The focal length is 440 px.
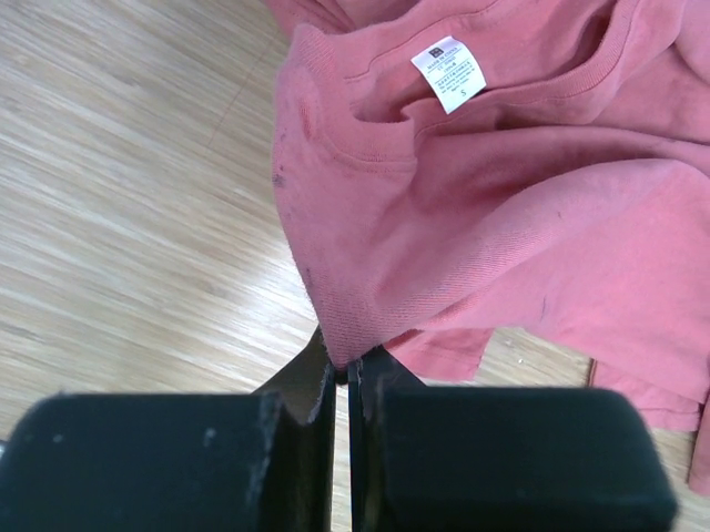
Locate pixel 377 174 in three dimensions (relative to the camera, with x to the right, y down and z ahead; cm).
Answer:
(1.1, -4.9, 22.9)

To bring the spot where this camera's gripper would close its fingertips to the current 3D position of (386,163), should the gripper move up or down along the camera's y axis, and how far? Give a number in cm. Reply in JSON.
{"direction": "up", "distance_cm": 7.4}

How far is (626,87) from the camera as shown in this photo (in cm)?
26.5

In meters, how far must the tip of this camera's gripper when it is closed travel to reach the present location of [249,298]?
0.14

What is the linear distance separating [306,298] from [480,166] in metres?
0.14

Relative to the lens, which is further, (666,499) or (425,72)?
(425,72)

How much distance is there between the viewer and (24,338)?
26.2 centimetres

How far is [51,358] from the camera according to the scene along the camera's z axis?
0.880 ft

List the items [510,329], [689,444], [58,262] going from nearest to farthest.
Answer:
[58,262] < [510,329] < [689,444]

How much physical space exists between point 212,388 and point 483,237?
0.21m

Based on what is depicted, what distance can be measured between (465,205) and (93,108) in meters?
0.21

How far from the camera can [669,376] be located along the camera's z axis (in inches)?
13.67

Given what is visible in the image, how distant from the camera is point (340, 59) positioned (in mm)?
202

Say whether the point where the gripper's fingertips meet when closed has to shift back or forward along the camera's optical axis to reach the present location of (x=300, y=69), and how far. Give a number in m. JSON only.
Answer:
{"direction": "forward", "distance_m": 0.037}

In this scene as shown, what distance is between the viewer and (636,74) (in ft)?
0.86

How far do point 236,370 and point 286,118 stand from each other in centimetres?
17.8

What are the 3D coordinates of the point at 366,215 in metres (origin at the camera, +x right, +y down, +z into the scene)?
(0.005, -0.027, 0.221)

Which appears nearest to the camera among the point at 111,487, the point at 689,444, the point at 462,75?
the point at 111,487

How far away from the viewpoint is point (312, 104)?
0.631ft

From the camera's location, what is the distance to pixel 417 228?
0.742ft

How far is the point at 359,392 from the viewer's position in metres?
0.08

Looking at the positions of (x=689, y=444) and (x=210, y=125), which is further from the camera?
(x=689, y=444)

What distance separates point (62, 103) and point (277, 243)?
0.446 ft

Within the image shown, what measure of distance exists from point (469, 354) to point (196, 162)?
0.22m

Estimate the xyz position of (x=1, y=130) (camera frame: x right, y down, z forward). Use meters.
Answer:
(-0.187, -0.073, 0.228)

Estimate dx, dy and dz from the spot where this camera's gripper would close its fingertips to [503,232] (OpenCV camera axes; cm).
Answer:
(6.9, -3.4, 4.5)

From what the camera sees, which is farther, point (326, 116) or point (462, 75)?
point (462, 75)
